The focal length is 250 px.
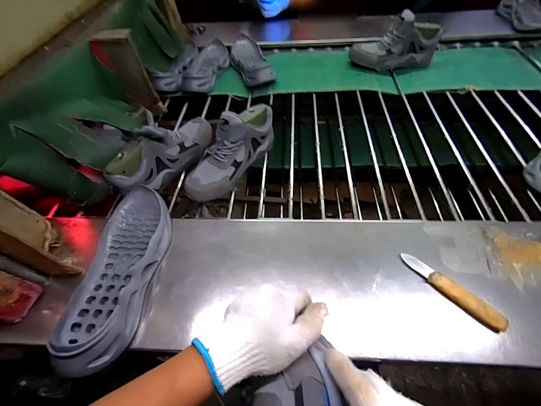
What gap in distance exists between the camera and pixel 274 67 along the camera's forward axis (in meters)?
0.939

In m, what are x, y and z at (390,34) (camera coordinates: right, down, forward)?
(0.396, -0.557, 0.827)

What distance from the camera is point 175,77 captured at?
866 mm

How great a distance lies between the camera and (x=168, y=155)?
0.583 metres

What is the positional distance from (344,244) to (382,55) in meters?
0.747

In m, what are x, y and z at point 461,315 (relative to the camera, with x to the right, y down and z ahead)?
(0.297, 0.175, 0.388)

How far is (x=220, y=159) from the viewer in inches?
22.14

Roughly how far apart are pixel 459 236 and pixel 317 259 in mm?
275

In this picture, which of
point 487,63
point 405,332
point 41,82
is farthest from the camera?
point 487,63

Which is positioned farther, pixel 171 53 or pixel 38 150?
pixel 171 53

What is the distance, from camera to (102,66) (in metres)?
0.642

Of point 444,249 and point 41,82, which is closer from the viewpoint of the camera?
point 444,249

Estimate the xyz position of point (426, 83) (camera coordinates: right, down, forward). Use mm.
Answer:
(528, -405, 844)

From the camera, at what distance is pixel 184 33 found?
104.6 centimetres

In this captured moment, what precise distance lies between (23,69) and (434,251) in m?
0.849

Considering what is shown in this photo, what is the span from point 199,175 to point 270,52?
2.439 ft

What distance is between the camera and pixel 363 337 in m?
0.383

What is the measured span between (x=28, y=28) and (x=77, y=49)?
10.4 cm

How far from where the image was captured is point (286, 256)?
46.6 cm

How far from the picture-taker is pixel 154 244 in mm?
455

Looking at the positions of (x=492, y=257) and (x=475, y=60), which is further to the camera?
(x=475, y=60)

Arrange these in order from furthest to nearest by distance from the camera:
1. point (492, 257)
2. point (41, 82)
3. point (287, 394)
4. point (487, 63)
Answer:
1. point (487, 63)
2. point (41, 82)
3. point (492, 257)
4. point (287, 394)

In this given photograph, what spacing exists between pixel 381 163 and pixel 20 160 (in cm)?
110.3
